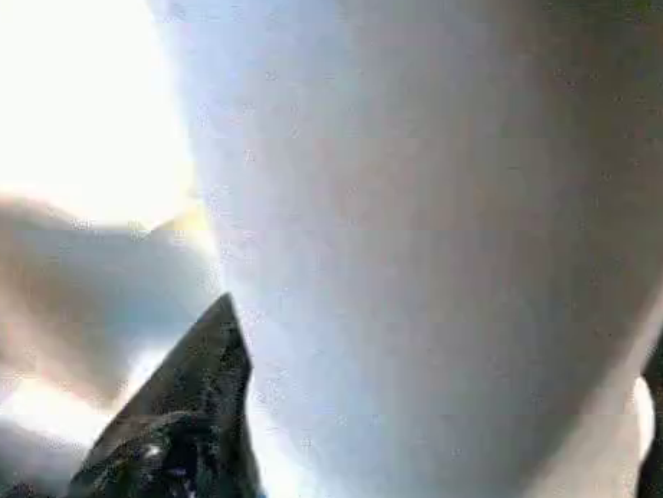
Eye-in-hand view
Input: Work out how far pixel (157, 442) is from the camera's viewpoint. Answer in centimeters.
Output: 6.6cm.
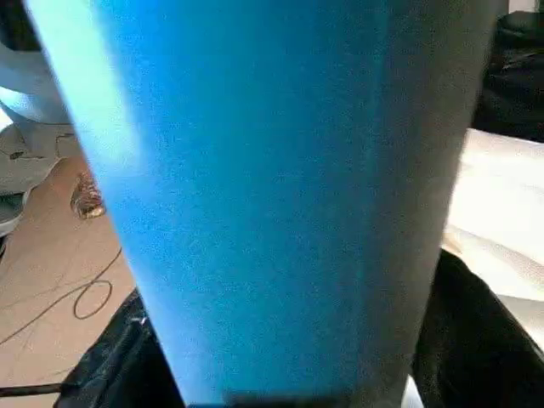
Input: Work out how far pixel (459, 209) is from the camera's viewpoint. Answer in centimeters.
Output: 30.7cm.
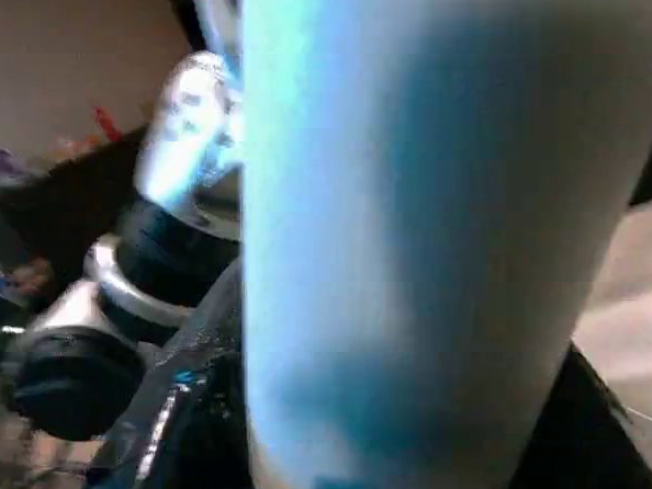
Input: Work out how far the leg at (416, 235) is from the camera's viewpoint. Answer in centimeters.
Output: 4.6cm.
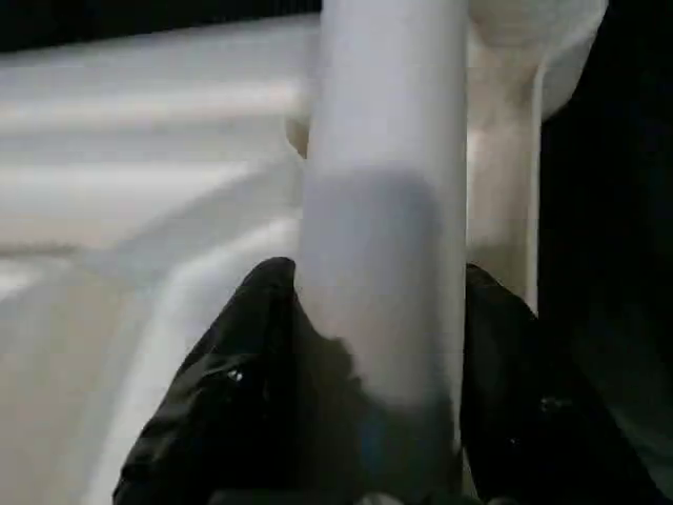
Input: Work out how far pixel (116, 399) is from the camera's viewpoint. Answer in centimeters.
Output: 16.5cm.
